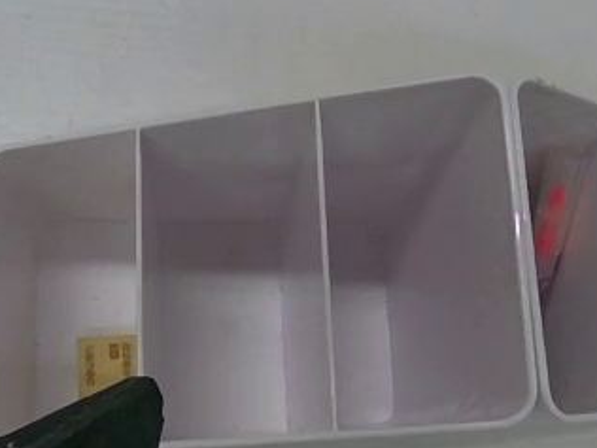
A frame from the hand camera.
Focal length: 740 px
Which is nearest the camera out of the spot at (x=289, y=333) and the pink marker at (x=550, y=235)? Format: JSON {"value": "pink marker at (x=550, y=235)"}
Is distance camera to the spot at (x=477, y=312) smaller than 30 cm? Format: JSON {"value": true}
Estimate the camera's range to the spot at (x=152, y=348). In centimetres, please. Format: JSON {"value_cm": 22.2}
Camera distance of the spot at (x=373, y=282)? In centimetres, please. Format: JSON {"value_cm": 31.3}
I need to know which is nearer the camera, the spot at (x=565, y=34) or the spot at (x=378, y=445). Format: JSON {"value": "spot at (x=378, y=445)"}
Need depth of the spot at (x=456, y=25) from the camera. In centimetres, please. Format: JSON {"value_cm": 35.8}
